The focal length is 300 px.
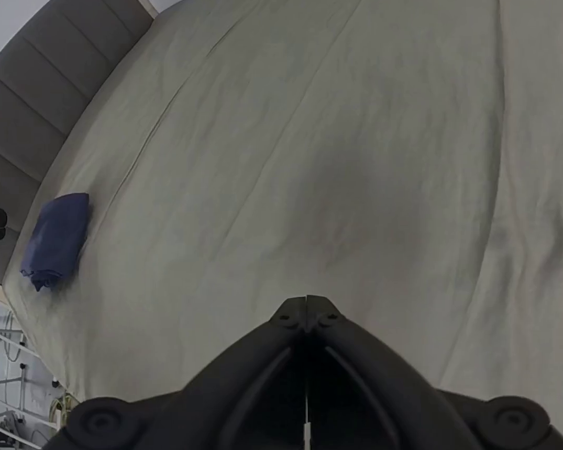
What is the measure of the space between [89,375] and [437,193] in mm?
449

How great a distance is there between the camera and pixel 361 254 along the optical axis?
0.752 ft

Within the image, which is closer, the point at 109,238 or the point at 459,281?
the point at 459,281

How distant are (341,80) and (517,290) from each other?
283mm

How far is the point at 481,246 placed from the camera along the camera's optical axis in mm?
187

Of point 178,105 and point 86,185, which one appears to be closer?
point 178,105

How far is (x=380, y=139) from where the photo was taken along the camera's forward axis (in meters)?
0.259

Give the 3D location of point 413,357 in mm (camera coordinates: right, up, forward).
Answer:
(89, -95, 183)

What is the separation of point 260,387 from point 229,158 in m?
0.302

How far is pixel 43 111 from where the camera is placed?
67.4cm

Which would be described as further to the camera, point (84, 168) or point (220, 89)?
point (84, 168)

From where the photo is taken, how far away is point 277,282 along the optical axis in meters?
0.253

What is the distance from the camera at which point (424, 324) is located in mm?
188

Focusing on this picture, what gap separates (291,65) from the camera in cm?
36.4

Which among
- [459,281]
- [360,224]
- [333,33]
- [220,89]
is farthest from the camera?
[220,89]

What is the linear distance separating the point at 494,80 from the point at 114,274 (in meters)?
0.502

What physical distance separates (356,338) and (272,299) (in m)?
0.172

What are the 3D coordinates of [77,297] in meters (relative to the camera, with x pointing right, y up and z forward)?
(-0.306, -0.121, 0.380)

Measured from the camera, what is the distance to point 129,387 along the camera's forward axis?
0.278 metres

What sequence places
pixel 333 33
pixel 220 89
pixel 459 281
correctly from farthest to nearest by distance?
pixel 220 89 → pixel 333 33 → pixel 459 281

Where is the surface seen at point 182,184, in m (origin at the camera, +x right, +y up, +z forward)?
(-0.125, 0.048, 0.361)

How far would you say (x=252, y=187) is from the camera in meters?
0.306

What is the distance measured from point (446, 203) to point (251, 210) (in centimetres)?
18.0
